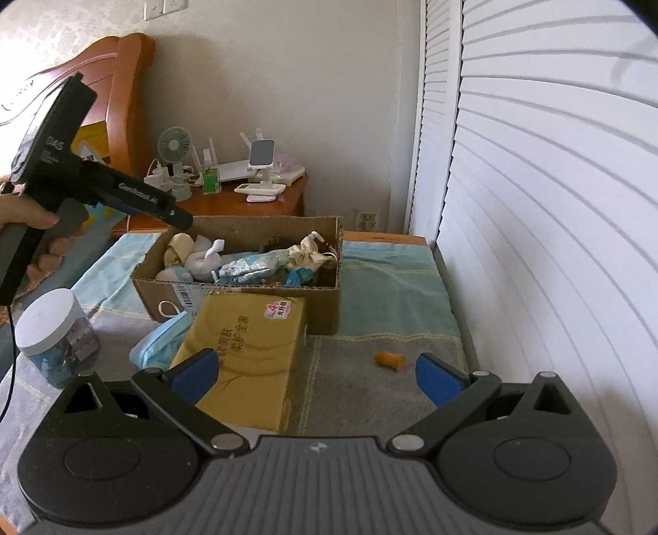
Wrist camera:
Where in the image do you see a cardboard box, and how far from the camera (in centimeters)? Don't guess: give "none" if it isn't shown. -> (288, 224), 38.3 cm
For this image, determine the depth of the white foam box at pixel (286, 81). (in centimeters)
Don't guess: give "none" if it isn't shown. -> none
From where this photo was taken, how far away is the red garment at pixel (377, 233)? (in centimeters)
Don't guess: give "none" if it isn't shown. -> none
